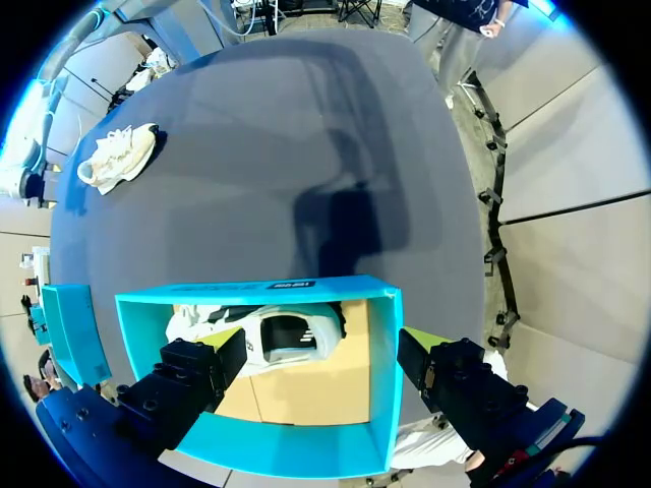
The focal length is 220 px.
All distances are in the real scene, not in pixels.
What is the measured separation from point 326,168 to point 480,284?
356 mm

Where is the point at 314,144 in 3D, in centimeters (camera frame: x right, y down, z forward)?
(-1.5, -17.9, 34.0)

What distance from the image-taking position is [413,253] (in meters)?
0.329

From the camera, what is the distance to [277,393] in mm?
316

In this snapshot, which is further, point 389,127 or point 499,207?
point 499,207

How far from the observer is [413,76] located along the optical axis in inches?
13.58

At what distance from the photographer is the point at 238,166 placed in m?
0.340

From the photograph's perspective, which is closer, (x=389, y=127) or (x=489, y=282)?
(x=389, y=127)

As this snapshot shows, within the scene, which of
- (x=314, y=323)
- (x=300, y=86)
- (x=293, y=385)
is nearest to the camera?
(x=314, y=323)

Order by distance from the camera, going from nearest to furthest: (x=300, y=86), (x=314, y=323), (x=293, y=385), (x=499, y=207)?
(x=314, y=323) < (x=293, y=385) < (x=300, y=86) < (x=499, y=207)

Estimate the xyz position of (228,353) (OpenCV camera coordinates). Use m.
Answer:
(-0.044, 0.048, 0.084)

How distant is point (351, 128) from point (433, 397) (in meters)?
0.391

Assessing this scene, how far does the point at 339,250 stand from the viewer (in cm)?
33.1

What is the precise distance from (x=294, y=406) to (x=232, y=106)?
60.1 centimetres

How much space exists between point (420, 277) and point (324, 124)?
31.3 centimetres

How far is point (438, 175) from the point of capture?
1.098 feet

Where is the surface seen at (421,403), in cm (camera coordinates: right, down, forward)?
(19.5, 30.6, 31.3)

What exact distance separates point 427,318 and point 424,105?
42.4 centimetres

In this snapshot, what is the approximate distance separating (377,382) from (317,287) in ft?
0.597

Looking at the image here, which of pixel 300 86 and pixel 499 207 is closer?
pixel 300 86

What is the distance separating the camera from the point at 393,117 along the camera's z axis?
34.0 cm

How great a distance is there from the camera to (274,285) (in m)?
0.276

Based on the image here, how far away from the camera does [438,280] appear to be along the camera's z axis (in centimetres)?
32.7
